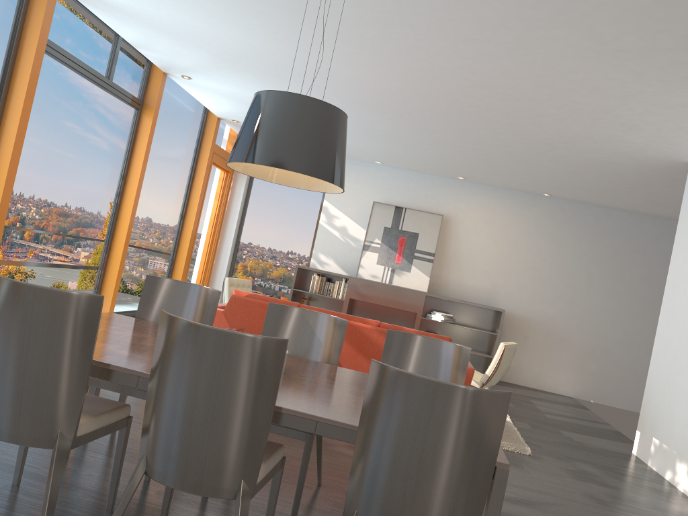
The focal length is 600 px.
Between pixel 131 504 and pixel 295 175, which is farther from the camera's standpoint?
pixel 295 175

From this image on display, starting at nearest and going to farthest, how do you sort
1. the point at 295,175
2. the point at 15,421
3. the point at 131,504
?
the point at 15,421 < the point at 131,504 < the point at 295,175

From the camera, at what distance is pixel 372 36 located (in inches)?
191

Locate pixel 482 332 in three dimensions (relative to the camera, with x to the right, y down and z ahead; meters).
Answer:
(2.28, 1.30, 9.78)

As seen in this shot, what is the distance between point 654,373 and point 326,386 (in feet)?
15.8

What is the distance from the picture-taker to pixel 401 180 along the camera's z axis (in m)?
10.3

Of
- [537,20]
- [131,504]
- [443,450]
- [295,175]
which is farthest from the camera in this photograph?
[537,20]

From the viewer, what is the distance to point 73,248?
6548mm

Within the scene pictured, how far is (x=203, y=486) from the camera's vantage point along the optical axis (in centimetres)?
203

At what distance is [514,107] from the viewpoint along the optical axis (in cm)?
584

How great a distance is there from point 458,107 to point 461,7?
2225mm

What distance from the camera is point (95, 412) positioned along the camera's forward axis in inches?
92.9

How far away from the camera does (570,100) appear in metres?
5.32

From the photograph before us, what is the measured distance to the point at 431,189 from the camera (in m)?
10.2

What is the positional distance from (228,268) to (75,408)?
8.44m

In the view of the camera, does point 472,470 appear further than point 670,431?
No

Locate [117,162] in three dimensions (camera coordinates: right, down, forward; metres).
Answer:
(-2.68, -1.07, 7.05)

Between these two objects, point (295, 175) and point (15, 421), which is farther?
point (295, 175)

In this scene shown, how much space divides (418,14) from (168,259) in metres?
6.00

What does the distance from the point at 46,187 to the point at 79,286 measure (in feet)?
4.57

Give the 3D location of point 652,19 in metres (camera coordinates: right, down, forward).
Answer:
(1.90, -1.44, 3.67)

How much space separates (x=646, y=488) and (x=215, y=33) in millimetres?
5479

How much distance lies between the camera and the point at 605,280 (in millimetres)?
9726
